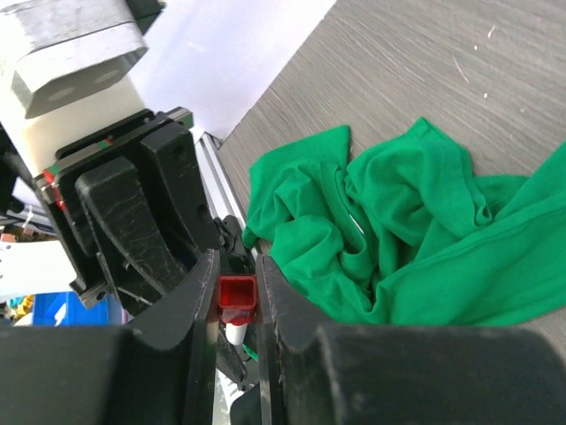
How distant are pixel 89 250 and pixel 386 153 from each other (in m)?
0.265

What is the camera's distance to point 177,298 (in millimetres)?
94

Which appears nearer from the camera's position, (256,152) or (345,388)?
(345,388)

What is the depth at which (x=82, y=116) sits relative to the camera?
0.153m

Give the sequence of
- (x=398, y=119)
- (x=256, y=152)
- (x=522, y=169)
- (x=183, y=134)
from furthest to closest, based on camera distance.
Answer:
(x=256, y=152) > (x=398, y=119) > (x=522, y=169) > (x=183, y=134)

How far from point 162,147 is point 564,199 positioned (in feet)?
0.878

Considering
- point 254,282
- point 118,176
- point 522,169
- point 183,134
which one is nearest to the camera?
point 254,282

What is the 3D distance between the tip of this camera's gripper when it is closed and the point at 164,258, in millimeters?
42

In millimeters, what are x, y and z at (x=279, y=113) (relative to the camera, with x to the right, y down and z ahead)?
(-6, -142, 556)

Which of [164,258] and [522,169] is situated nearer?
[164,258]

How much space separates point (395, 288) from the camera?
12.74 inches

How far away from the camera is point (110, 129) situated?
6.36 inches

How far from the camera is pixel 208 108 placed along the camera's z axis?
0.657m

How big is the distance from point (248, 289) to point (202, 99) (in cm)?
57.4

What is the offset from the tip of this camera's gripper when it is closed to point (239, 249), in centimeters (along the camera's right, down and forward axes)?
(-4.2, 3.0, 37.0)

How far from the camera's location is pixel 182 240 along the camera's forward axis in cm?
18.2

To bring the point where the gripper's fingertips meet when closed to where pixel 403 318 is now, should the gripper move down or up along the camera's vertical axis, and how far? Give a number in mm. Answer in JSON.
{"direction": "down", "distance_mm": 64}

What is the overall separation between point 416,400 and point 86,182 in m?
0.144

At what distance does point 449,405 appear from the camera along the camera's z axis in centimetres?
3.1

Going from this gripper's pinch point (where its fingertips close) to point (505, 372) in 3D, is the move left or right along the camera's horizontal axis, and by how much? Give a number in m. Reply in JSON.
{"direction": "right", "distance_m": 0.037}

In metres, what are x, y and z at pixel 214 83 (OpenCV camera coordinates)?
(-0.115, -0.215, 0.632)

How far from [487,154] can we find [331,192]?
14.7 cm

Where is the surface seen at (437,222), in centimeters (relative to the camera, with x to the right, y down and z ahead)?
(12.0, 0.8, 31.2)

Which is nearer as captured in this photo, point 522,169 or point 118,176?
point 118,176

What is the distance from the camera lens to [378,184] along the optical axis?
1.158ft

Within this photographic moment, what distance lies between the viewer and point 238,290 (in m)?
0.127
